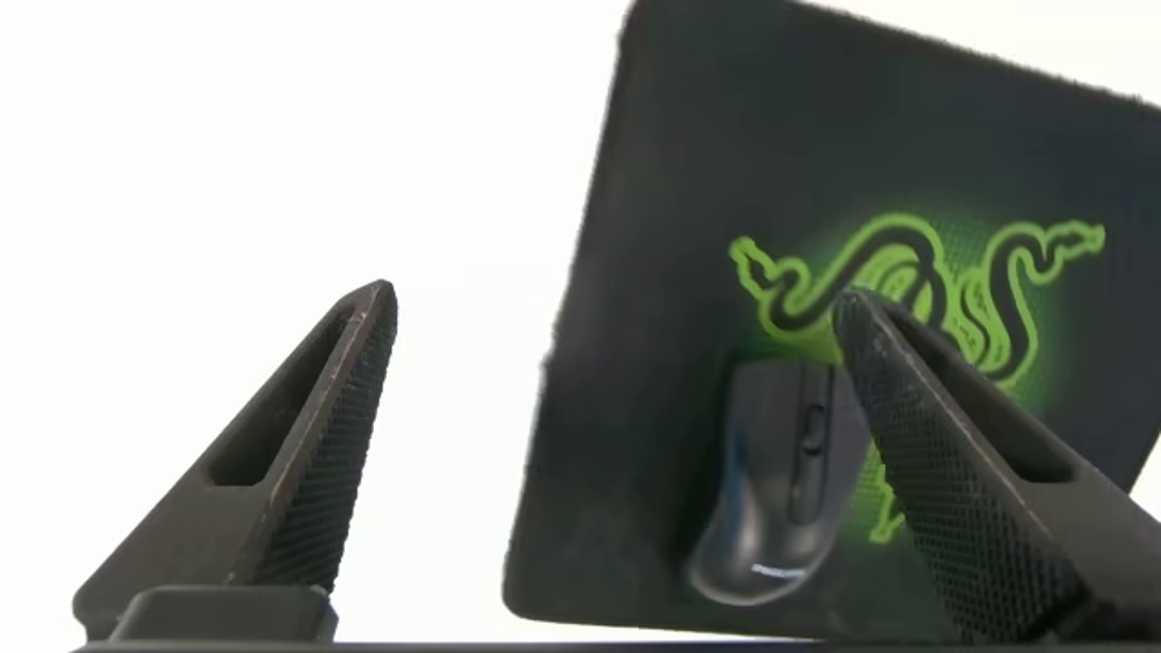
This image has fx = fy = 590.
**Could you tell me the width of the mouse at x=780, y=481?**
about 4.7cm

